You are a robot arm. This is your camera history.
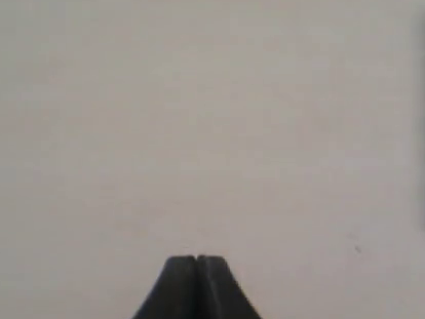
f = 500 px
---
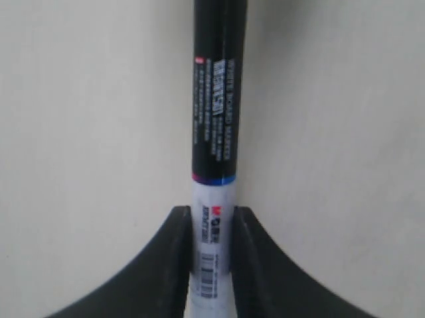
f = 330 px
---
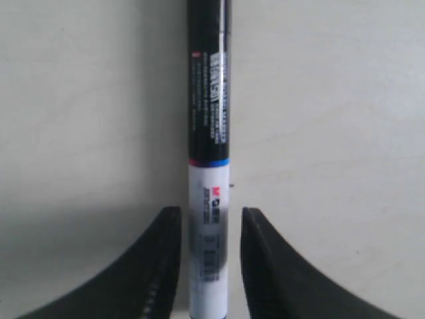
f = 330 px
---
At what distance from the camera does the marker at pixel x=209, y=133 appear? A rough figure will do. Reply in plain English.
Depth: 11 cm.
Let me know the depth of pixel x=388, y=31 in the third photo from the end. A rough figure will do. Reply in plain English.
It's about 32 cm away.
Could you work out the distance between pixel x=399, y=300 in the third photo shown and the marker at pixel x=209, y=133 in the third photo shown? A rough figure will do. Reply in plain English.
Around 13 cm, point to point.
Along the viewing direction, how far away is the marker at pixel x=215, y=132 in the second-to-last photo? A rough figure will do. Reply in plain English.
I'd say 9 cm.
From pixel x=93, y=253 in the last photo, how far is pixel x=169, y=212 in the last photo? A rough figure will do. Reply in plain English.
5 cm
